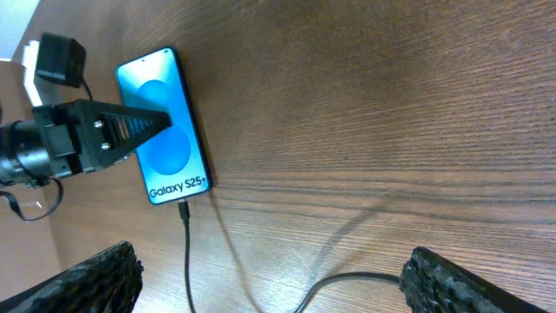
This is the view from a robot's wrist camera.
**what's the real distance point x=17, y=94 to point x=333, y=148
a) 214.8 centimetres
b) 100.8 centimetres
c) 147.2 centimetres**
b)

**closer to camera: point x=333, y=148 or point x=171, y=283?
a) point x=333, y=148
b) point x=171, y=283**
a)

**Between point x=461, y=90 and point x=389, y=185, what's closest to the camera?
a) point x=389, y=185
b) point x=461, y=90**
b)

**Is point x=377, y=139 less than 34 centimetres from the camera?
a) No
b) Yes**
b)

**How far from point x=374, y=253 is point x=461, y=90?
a) 11.7 centimetres
b) 24.5 centimetres**
a)

